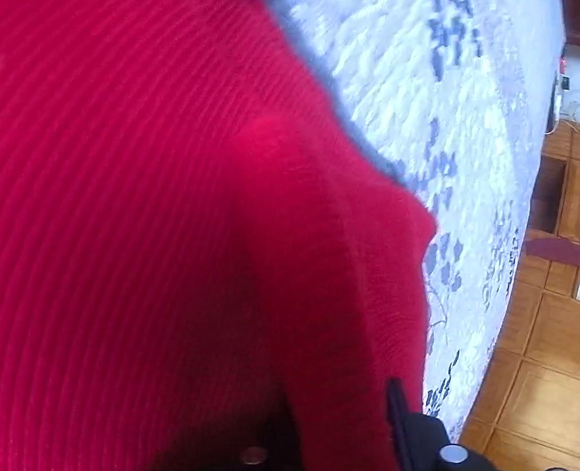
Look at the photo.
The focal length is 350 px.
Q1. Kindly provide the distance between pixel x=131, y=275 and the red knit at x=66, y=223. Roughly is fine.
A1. approximately 2 cm

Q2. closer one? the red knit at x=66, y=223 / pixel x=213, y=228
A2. the red knit at x=66, y=223

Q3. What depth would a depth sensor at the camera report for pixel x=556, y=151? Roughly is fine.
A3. approximately 167 cm

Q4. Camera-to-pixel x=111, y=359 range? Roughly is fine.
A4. approximately 7 cm

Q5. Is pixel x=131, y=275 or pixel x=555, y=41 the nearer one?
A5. pixel x=131, y=275

